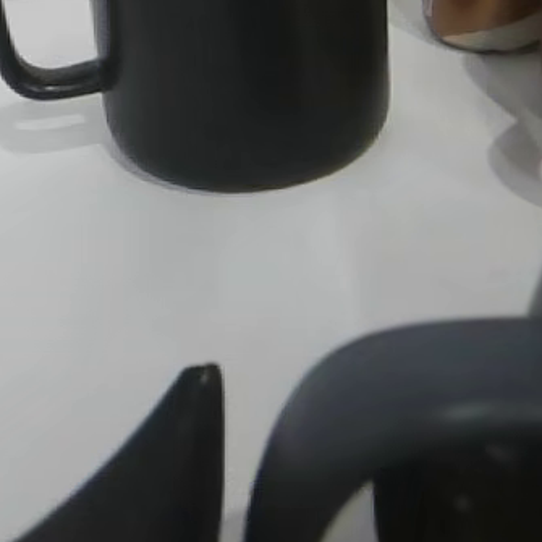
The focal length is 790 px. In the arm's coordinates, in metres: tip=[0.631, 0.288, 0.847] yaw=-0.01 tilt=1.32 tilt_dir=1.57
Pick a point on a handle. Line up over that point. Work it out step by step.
Handle: pixel (424, 381)
Where the gripper would land: (297, 536)
Gap right in the picture ≈ 0.013 m
Gap up in the picture ≈ -0.021 m (measured parallel to the ground, though from here the point appears above the landing spot)
Picture right, in the arm's axes = (cos(yaw), sin(yaw)) = (cos(-0.01), sin(-0.01)) = (1.000, -0.010)
Picture up, in the arm's axes = (-sin(yaw), cos(yaw)) = (0.010, 1.000)
Move = gap right × picture right + gap up × picture up = 0.013 × (1.000, -0.010) + (-0.021) × (0.010, 1.000) = (0.013, -0.021) m
New position = tip + move = (0.631, 0.288) + (0.013, -0.021) = (0.644, 0.267) m
Length of the move = √(0.013² + (-0.021)²) = 0.025 m
Already lined up (within 0.02 m)? 0.025 ≥ 0.02, so no
